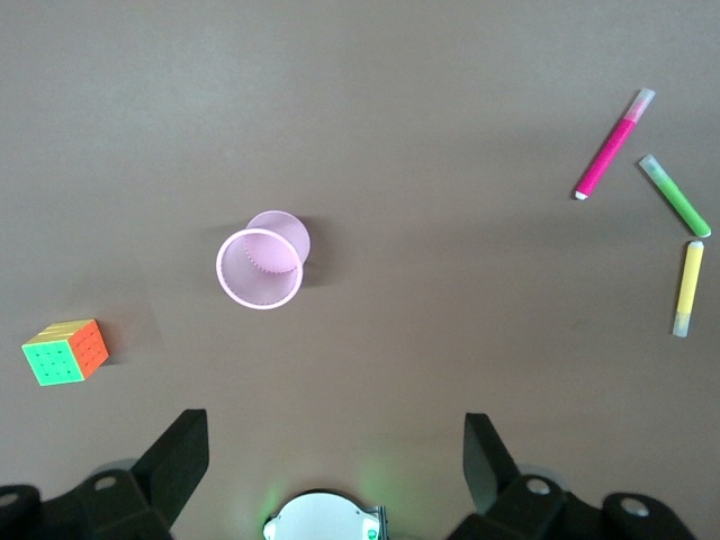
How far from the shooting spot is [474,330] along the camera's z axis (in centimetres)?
58.9

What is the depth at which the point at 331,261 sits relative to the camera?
55.4 cm

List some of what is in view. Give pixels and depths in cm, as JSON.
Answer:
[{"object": "multicoloured puzzle cube", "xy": [65, 351], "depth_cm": 53.3}]

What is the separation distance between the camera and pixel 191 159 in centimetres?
50.9

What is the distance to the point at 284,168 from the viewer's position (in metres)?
0.513

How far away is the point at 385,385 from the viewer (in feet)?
2.035

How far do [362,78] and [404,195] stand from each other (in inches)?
5.46

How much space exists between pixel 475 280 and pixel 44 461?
0.708m

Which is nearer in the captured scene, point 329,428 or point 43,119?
point 43,119

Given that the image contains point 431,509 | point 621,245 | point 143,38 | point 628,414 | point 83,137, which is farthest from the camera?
point 431,509

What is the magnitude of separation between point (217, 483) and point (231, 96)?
22.58 inches

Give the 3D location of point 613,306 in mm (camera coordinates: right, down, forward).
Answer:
(334, 42, 577)

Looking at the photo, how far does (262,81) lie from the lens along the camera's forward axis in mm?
479

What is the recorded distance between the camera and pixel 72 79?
47.8 centimetres

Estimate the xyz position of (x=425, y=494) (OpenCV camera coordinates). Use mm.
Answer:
(101, 352, 694)

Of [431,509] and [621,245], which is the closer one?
[621,245]

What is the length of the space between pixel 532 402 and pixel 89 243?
63.8 centimetres

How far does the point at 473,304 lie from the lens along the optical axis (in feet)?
1.888
